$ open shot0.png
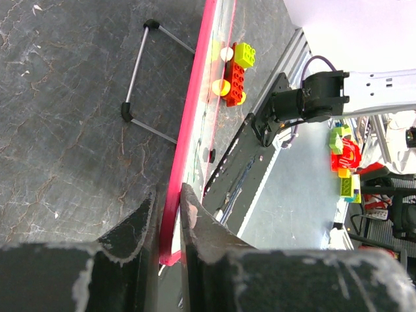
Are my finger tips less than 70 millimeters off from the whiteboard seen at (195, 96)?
yes
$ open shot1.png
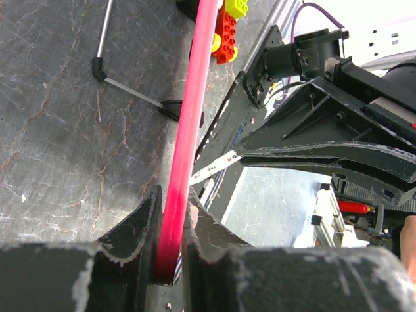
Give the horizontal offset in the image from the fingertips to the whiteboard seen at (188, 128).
right: 7 millimeters
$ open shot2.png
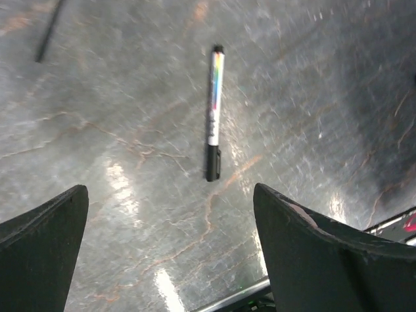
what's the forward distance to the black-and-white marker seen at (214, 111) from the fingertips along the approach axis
145 millimeters
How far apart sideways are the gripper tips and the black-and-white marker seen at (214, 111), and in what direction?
right: 46 millimeters
